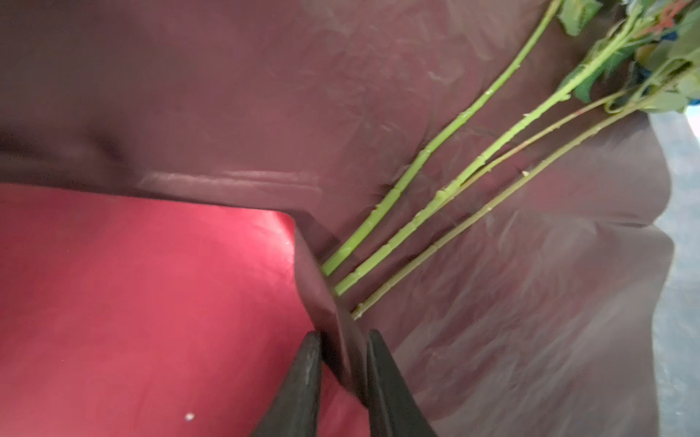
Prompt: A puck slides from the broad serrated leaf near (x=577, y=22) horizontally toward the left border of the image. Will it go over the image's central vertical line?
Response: yes

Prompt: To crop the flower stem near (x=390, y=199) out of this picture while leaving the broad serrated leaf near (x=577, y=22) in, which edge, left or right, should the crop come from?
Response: left

